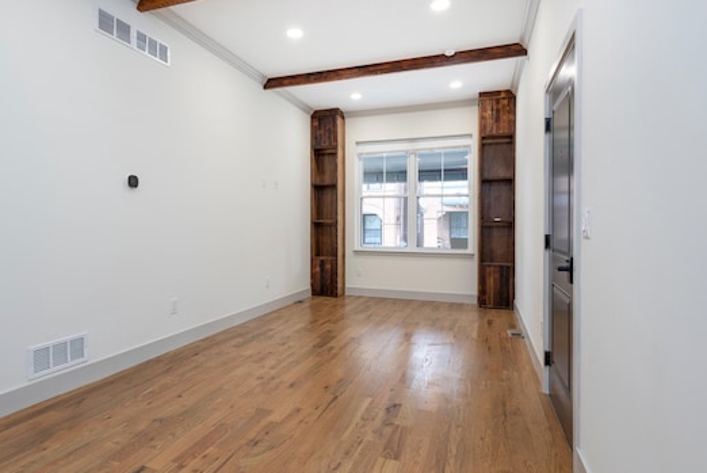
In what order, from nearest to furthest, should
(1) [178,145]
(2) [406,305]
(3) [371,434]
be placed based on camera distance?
(3) [371,434], (1) [178,145], (2) [406,305]

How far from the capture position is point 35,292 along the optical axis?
239 centimetres

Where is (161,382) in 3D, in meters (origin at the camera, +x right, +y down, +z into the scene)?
(-1.42, 1.08, 2.82)

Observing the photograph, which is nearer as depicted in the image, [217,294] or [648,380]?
[648,380]

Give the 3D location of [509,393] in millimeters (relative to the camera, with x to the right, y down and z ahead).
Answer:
(1070, 1084, 2822)

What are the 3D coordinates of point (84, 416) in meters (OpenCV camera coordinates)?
(-1.63, 1.09, 2.28)

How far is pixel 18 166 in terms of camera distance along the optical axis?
228 cm

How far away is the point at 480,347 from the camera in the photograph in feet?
12.7

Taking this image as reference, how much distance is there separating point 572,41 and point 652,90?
1164mm

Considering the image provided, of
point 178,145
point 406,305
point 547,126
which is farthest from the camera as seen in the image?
point 406,305

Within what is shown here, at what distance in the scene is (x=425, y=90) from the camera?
18.2ft

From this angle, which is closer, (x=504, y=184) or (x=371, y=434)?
(x=371, y=434)

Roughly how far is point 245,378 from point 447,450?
156 cm

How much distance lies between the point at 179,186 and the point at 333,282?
3.25 meters

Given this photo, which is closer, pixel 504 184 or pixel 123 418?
pixel 123 418

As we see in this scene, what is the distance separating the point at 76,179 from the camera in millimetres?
2637

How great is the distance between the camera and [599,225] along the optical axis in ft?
5.41

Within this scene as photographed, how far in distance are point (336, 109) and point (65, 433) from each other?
17.9 ft

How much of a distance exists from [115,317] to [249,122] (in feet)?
9.13

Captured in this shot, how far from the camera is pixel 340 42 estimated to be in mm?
4100

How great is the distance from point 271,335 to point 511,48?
3956 mm

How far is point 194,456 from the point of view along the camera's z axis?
1.95 m

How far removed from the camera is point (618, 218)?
1439mm
